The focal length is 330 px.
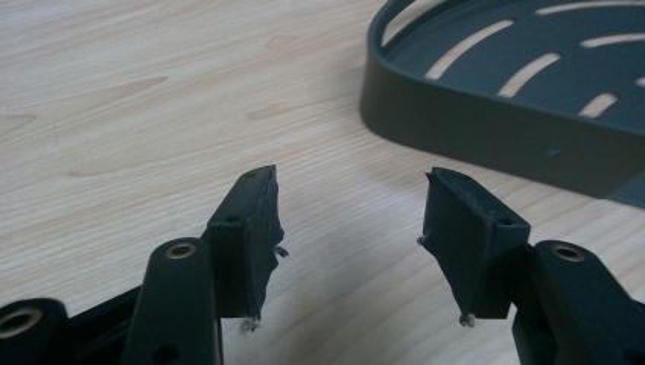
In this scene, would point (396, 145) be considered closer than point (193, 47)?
Yes

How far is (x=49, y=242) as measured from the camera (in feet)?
0.461

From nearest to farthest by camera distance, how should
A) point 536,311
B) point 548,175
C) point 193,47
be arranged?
point 536,311 → point 548,175 → point 193,47

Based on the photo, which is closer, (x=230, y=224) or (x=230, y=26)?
(x=230, y=224)

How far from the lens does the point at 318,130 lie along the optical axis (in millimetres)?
173

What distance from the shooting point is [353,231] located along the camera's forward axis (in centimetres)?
14.2

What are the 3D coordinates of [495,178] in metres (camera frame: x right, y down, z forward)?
(0.082, -0.002, 0.156)

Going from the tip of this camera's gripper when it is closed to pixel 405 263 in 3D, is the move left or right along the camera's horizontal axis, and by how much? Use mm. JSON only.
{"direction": "right", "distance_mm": 24}

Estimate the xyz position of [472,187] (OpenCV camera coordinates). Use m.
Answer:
(0.040, 0.001, 0.087)

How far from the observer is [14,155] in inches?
6.53

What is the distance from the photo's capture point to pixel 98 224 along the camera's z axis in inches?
5.70

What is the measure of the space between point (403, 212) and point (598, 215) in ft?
0.283

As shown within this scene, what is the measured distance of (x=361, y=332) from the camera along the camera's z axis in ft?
0.395

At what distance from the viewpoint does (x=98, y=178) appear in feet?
0.518

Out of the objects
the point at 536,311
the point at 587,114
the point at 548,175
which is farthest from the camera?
the point at 587,114

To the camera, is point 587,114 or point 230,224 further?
point 587,114

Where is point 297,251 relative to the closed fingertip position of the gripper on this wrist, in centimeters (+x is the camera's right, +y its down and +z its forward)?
(-2.0, 2.1, 2.4)

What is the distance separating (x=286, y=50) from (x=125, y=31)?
0.114 meters

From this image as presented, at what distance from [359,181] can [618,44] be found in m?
0.200

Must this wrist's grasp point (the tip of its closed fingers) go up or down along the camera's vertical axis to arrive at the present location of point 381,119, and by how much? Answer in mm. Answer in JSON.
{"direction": "up", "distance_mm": 38}

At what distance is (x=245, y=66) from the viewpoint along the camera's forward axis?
7.91 inches

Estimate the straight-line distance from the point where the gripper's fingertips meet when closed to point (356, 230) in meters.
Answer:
0.032

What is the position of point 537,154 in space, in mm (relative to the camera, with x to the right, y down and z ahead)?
(93, -12, 143)

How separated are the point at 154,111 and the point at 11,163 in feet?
0.234

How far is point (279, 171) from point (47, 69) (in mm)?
167

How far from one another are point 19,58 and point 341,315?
0.824 feet

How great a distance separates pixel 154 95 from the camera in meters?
0.188
